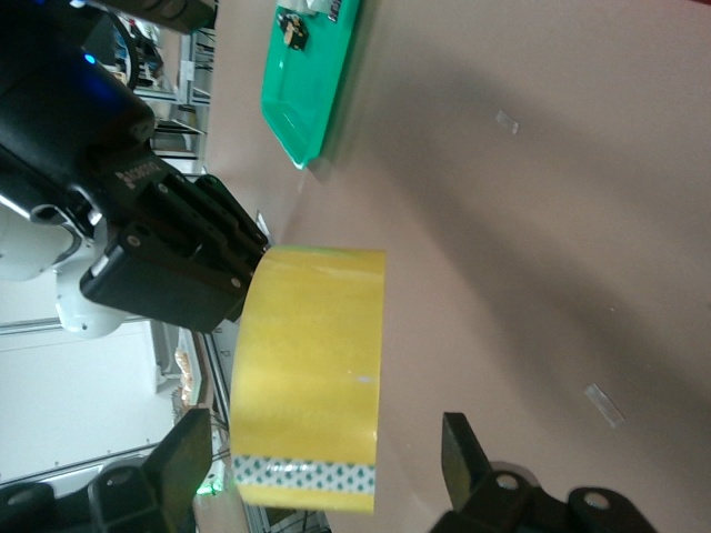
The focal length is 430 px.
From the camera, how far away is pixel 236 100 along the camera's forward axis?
112.1 centimetres

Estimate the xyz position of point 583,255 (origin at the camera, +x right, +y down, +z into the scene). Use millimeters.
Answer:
(171, -9, 324)

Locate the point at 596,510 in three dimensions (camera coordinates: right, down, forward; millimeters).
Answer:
(53, 54, 95)

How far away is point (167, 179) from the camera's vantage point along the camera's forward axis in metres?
0.200

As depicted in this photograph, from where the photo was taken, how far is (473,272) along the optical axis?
42.4 centimetres

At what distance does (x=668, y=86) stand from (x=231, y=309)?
0.295 m

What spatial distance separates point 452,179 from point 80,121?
1.126 ft

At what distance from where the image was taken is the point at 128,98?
0.186 m

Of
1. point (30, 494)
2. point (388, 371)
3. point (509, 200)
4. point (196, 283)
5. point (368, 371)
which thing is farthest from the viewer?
point (388, 371)

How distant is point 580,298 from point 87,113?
33.1 centimetres

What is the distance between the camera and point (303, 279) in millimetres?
160

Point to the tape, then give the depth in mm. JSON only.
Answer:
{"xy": [311, 372], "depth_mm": 145}

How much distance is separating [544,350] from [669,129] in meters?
0.185

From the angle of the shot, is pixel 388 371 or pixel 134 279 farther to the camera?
pixel 388 371

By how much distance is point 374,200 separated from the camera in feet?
1.876

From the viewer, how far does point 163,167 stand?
20.7cm

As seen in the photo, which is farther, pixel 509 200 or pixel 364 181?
pixel 364 181

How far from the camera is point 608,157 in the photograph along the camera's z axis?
30.3 centimetres
